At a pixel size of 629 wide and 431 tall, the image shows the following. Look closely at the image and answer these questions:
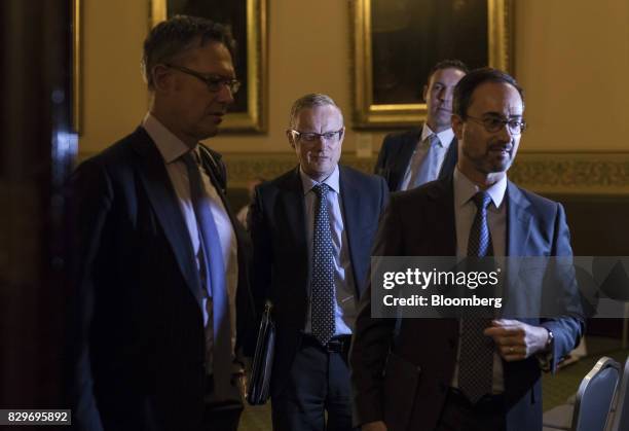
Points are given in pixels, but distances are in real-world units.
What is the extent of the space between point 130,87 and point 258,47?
2.01 meters

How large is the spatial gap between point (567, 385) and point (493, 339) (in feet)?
13.8

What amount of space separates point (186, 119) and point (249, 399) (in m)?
1.29

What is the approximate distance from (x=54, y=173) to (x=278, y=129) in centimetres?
902

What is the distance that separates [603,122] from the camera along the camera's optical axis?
7.57 metres

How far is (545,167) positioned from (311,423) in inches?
214

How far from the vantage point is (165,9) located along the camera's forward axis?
9.93 meters

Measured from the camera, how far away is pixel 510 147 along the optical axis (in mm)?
2307

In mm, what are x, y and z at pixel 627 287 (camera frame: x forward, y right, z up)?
(5617, 2146, -493)

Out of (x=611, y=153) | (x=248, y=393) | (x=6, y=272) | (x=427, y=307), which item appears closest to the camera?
(x=6, y=272)

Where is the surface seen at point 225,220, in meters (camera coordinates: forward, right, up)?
(2.08, -0.23, -0.01)

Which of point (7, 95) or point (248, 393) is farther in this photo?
point (248, 393)

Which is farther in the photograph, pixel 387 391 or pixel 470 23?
pixel 470 23

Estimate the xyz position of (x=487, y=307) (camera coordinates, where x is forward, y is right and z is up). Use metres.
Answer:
(2.21, 0.47, -0.25)

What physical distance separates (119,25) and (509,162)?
350 inches

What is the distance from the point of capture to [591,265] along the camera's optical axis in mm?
7039

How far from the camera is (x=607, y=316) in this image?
7543 millimetres

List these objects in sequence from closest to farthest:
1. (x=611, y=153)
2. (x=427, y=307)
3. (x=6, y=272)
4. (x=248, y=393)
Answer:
(x=6, y=272) < (x=427, y=307) < (x=248, y=393) < (x=611, y=153)

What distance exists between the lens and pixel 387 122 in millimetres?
8594

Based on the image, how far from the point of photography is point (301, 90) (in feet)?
30.2

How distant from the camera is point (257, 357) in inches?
116

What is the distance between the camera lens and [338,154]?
10.9ft

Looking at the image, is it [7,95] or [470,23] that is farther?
[470,23]
